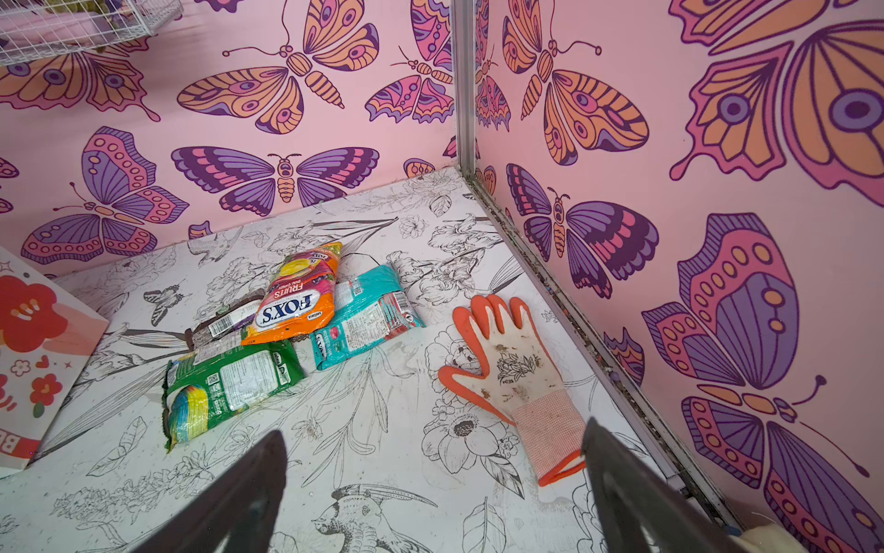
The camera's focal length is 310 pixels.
After the teal packet near (375, 314) and the green packet near (225, 377) trade places, the teal packet near (375, 314) ends up on which side of where it started in the image, right or left?
Answer:
Left
If a scanner swept across the photo starting from its left edge, which would it reach first, the teal packet near (375, 314) or the green packet near (225, 377)?
Answer:
The green packet
